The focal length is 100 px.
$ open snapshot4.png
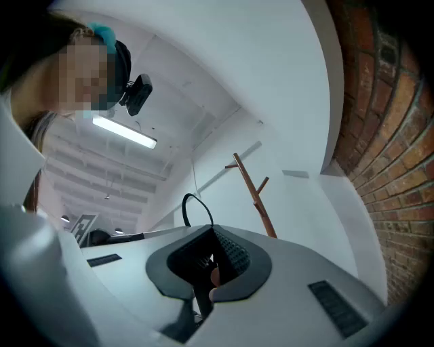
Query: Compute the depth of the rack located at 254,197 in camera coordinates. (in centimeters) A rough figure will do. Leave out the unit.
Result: 44
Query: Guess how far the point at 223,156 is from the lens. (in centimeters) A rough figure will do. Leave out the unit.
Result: 147
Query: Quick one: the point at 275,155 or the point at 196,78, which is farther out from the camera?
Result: point at 196,78
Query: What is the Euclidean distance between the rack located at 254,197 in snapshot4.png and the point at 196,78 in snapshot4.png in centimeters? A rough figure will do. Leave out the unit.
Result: 182
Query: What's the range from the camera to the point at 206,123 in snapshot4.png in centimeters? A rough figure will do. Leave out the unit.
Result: 195
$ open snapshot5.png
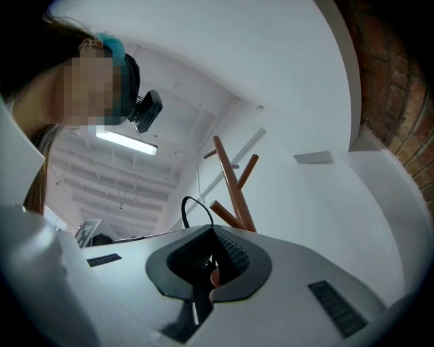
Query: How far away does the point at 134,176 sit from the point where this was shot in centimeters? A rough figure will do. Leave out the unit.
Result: 247
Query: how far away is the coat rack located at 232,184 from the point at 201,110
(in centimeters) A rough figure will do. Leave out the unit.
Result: 180
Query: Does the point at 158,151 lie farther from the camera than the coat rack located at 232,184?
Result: Yep.
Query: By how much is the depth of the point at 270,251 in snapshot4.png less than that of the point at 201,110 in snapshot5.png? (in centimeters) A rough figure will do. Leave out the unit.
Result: 158
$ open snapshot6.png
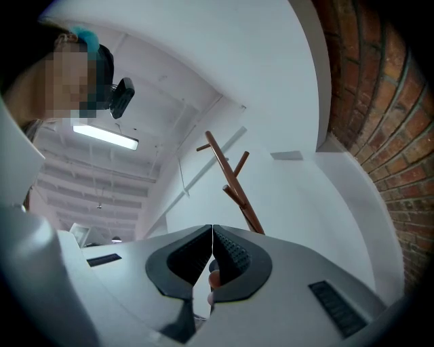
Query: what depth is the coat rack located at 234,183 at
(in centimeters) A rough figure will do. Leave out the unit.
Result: 28
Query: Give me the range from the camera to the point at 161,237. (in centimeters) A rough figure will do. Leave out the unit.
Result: 7
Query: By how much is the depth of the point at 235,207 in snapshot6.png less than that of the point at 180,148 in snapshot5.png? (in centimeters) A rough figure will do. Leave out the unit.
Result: 124
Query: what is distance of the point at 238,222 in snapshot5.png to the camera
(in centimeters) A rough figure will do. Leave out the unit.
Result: 16
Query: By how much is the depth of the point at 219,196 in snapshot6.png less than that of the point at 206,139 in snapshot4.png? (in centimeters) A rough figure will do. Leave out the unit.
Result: 92
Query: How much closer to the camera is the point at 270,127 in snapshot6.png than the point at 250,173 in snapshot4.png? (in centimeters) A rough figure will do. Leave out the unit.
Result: 43
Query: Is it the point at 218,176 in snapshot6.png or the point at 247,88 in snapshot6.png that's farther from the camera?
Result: point at 218,176 in snapshot6.png
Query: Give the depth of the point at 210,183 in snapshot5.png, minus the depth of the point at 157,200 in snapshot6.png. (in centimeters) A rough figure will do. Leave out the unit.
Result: -97
